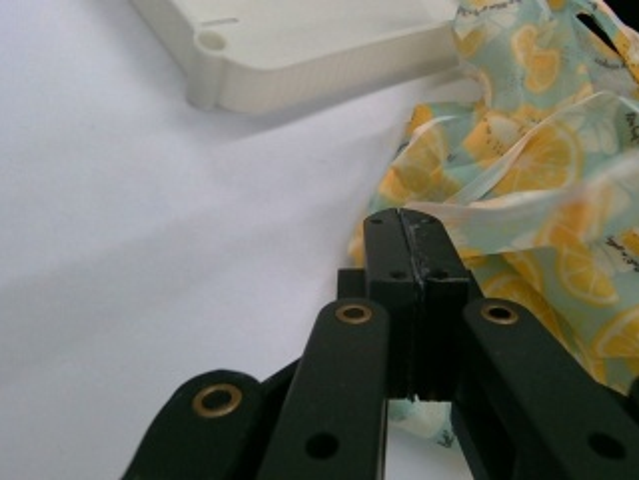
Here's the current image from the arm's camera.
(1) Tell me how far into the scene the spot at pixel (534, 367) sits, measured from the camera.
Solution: I'd estimate 5.9 centimetres.
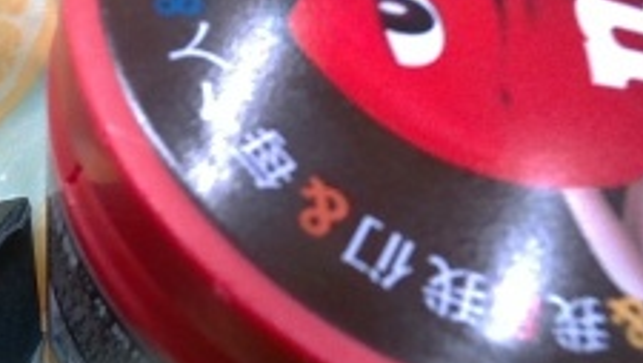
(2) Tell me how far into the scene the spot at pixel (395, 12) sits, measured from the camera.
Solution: I'd estimate 4.5 centimetres.
